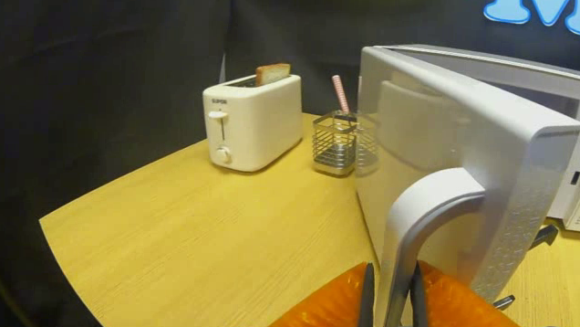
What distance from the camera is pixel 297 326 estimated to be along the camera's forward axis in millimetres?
93

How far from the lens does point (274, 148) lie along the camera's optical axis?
58.4 cm

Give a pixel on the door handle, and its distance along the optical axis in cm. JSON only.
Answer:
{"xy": [415, 236], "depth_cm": 11.1}

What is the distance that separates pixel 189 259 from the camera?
35.4 cm

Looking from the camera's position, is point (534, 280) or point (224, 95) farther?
point (224, 95)

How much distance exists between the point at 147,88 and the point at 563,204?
3.390 ft

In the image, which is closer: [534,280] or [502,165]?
[502,165]

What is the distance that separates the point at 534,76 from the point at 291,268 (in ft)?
1.243

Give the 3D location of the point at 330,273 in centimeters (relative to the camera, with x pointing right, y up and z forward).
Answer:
(3.7, -14.0, 31.1)

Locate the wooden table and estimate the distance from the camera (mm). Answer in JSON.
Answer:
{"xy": [201, 246], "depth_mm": 378}

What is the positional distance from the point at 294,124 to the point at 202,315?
1.558 feet

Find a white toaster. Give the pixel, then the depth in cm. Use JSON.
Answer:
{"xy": [252, 122], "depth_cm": 50.7}

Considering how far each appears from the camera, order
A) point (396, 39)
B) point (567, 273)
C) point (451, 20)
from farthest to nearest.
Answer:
point (396, 39) > point (451, 20) > point (567, 273)

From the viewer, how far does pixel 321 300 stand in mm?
110

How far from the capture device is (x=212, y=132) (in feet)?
1.727

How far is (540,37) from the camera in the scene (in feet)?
1.446

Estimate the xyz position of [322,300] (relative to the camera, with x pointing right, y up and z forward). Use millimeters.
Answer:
(9, -64, 110)

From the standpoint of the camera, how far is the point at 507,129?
3.45 inches

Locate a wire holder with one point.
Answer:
(343, 143)

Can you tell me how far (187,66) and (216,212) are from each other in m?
0.663

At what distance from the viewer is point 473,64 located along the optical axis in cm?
27.2
